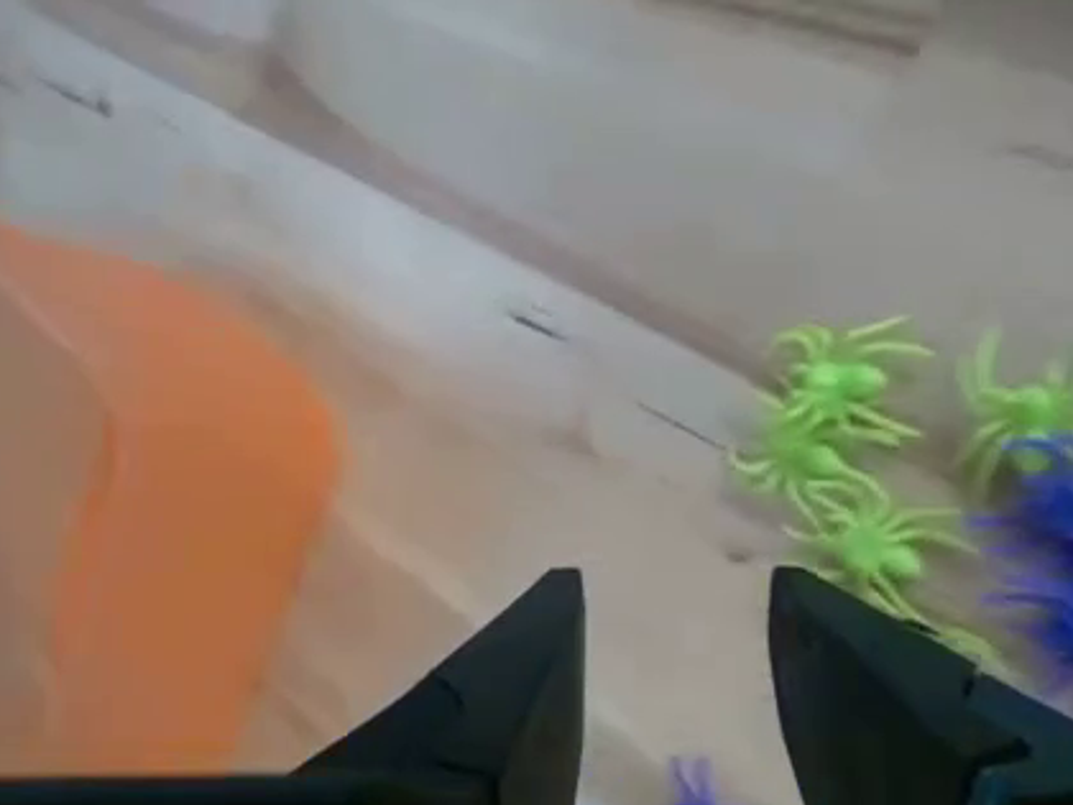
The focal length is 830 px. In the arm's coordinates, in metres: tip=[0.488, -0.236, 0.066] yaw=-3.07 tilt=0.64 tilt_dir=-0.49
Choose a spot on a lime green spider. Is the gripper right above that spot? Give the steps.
Lime green spider: pixel (793, 463)
Spot straight below the gripper: (838, 543)
Offset right in the picture: about -0.010 m
Offset up in the picture: about 0.016 m
Picture right, in the arm's axes = (cos(yaw), sin(yaw)) = (cos(-3.07), sin(-3.07)) = (-0.997, -0.072)
Picture up, in the arm's axes = (-sin(yaw), cos(yaw)) = (0.072, -0.997)
Move = offset right * picture right + offset up * picture up = -0.010 * (-0.997, -0.072) + 0.016 * (0.072, -0.997) = (0.011, -0.015) m
Target = tip + move = (0.488, -0.236) + (0.011, -0.015) = (0.499, -0.251) m
Distance to move = sqrt(0.011^2 + (-0.015)^2) = 0.019 m
Lined up (within 0.02 m)? 0.019 < 0.02, so yes
